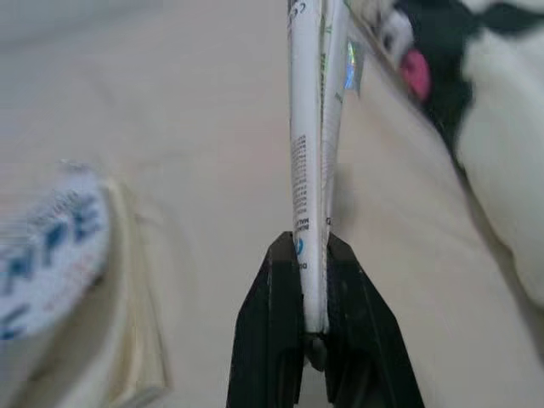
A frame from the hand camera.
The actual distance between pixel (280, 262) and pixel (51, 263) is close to 24.1 centimetres.
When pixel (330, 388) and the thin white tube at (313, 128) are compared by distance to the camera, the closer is pixel (330, 388).
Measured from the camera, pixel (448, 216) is 20.4 centimetres away.
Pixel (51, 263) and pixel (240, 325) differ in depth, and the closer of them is pixel (240, 325).
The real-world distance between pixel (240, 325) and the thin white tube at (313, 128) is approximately 5.7 centimetres.
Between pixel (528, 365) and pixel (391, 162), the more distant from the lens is pixel (391, 162).
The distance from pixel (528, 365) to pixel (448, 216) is 8.3 centimetres.
